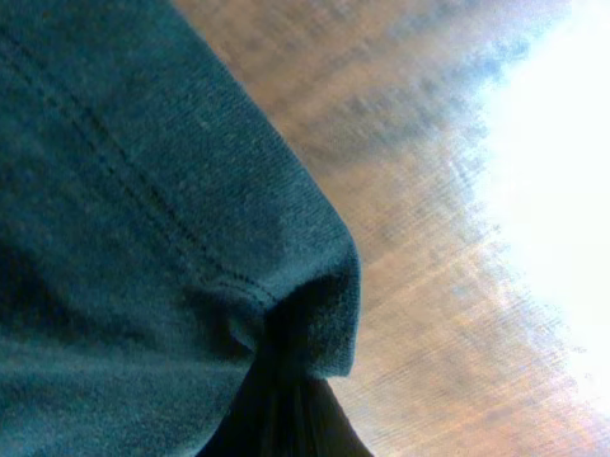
What depth does the camera see the point at column 178, row 128 at? [mm] Format: JSON
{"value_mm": 80}

How far apart, point to point, are the point at column 1, row 137 and the shirt @ column 71, row 229? [mm] Format: JSON
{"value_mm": 23}

The point at column 107, row 121 and the point at column 41, row 283: distance? [mm] Format: JSON
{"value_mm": 44}

What's the z-distance of the shirt @ column 71, row 229 from the camera? [mm] Format: JSON
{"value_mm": 90}

